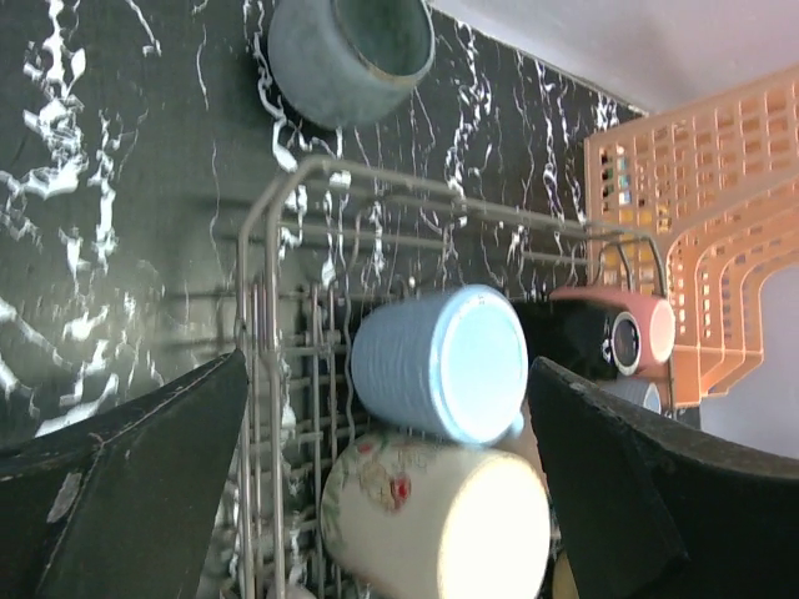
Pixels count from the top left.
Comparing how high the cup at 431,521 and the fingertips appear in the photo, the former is lower.
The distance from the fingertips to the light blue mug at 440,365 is 13.9 cm.
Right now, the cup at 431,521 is 14.1 cm from the gripper tips.
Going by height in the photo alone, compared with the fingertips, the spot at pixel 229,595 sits lower.
